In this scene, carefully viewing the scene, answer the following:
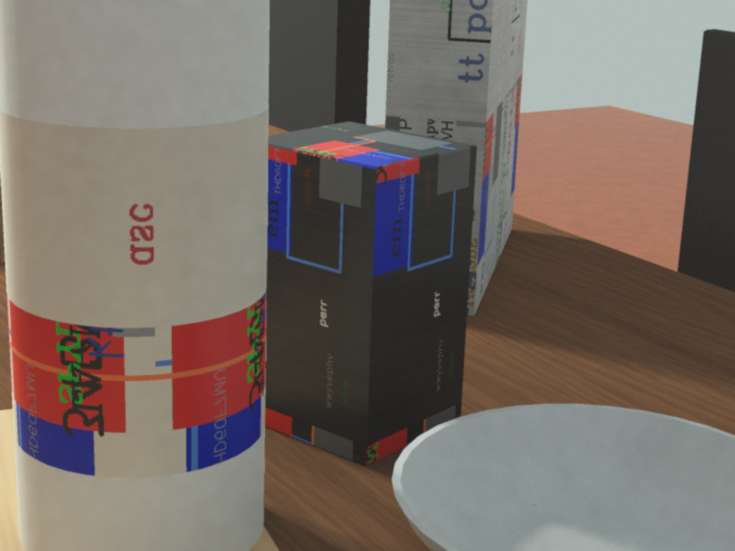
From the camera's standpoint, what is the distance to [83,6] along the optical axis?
1.232 feet

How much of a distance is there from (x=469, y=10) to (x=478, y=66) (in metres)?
0.029

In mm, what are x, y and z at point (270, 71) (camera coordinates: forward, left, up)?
(1436, 108, 227)

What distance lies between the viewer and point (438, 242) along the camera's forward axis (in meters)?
0.533

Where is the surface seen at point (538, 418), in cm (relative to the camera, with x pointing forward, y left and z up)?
(51.0, -6.8, -5.7)

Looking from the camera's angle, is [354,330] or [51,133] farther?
[354,330]

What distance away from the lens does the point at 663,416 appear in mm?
507

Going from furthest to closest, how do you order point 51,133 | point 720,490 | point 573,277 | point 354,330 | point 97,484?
point 573,277
point 354,330
point 720,490
point 97,484
point 51,133

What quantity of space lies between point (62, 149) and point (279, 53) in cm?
104.3

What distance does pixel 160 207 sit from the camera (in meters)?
0.395

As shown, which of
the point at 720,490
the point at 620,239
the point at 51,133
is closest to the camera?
the point at 51,133

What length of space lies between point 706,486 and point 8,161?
27.9 centimetres

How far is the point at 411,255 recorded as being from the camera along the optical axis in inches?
20.51

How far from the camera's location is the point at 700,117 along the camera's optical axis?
2343mm

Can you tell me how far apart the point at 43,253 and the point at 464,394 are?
25.9 centimetres

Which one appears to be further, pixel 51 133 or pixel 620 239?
pixel 620 239

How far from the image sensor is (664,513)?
19.10 inches

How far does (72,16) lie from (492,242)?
43.7 cm

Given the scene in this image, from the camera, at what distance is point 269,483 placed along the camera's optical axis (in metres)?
0.512

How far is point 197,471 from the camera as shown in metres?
0.427

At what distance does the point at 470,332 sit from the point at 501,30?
17.0cm

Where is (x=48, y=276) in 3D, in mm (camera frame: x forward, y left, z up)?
(405, 100, 0)

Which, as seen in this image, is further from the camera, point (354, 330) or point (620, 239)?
point (620, 239)
